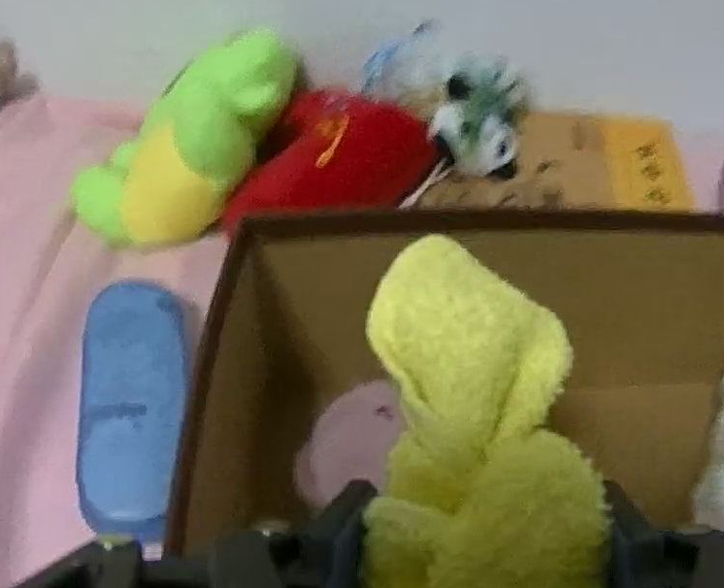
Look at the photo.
**Question:** Camera-to-blue oblong case at (127, 405) range?
**Answer:** 0.329 m.

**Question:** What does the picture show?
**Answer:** A gripper holds a fuzzy yellow item over an open cardboard box, with plush toys and a blue oblong case on pink fabric around it.

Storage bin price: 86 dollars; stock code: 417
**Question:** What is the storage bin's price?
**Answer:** 86 dollars

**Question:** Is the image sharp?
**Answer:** No, it's somewhat blurry.

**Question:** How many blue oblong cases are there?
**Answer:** There is one blue oblong case.

**Question:** From where this photo was taken, how far away is the yellow towel at (472, 412)?
**Answer:** 0.142 m.

